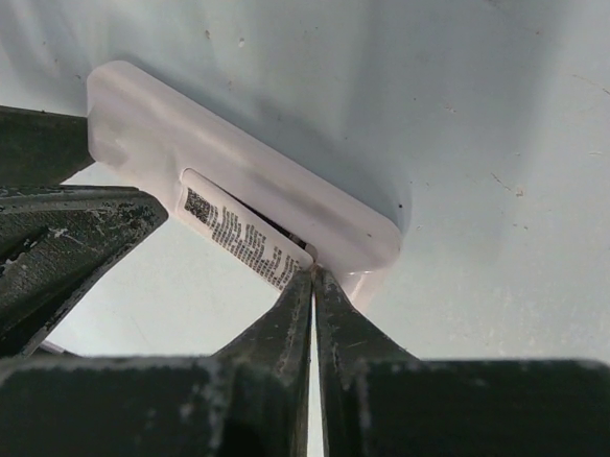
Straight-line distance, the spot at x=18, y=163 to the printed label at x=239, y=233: 104 mm.
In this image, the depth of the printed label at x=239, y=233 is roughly 154 mm.
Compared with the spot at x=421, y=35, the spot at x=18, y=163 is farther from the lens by 66 mm.
